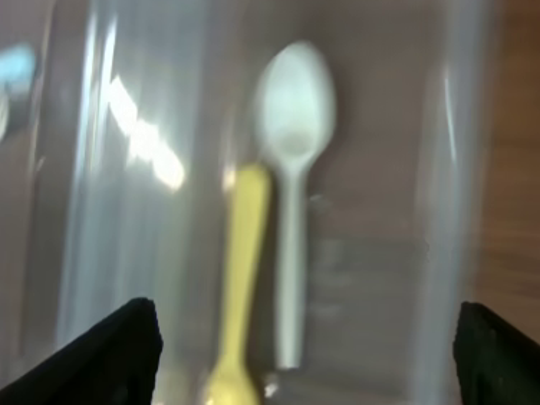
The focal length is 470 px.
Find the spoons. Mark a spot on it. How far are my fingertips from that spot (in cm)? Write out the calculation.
Where the fingertips would meet: pixel (305, 322), depth ≈ 9.5 cm
Spoons: pixel (295, 168), depth ≈ 25.4 cm
Ahead = object depth − fingertip depth = 25.4 − 9.5 = 15.9 cm
Right of the fingertips ≈ -0.6 cm
Down from the fingertips ≈ -2.6 cm
Straight-line distance = √(ahead² + right² + down²) = √(15.9² + (-0.6)² + (-2.6)²) = 16.1 cm
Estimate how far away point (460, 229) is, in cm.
23.5
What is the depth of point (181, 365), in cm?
26.7
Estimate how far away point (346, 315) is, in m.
0.245
